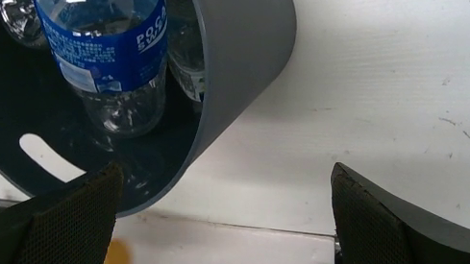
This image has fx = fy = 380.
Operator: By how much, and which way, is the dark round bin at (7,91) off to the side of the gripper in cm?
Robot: left 16.9 cm
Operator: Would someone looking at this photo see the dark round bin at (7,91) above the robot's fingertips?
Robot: yes
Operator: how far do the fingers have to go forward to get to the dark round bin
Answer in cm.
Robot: 11.4 cm
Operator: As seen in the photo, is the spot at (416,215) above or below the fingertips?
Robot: below
